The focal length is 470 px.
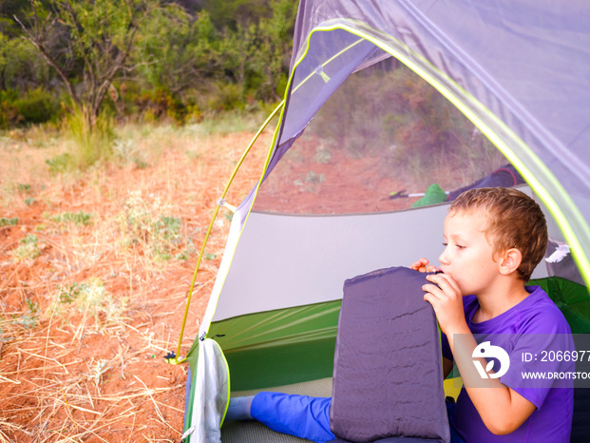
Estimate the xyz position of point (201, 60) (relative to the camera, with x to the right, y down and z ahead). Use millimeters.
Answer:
(-2431, -4209, 12341)

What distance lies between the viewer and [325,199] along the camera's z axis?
286 centimetres

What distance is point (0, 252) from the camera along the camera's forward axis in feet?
12.0

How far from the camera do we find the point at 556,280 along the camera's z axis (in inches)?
93.0

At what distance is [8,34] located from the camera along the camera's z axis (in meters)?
11.6

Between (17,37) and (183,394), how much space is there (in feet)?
39.1

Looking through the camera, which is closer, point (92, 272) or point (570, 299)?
point (570, 299)

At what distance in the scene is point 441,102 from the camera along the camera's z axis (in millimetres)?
3184

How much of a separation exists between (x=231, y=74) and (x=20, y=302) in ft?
36.6

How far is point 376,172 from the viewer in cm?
328

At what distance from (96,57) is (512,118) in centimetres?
764

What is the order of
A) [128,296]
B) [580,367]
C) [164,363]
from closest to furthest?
[580,367] → [164,363] → [128,296]

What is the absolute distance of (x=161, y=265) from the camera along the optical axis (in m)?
3.45

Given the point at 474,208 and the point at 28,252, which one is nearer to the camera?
the point at 474,208

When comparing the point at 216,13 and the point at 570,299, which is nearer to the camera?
the point at 570,299

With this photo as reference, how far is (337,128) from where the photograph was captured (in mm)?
4037

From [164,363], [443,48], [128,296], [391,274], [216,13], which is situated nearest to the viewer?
[443,48]

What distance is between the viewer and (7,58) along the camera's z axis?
10.7 metres

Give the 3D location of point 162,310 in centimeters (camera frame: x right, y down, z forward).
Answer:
(-83, 56, 298)

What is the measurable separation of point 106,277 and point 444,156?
250 cm

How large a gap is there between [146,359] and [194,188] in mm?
2588

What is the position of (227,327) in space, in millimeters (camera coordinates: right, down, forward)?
(-319, 501, 2232)

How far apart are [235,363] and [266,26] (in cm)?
1179
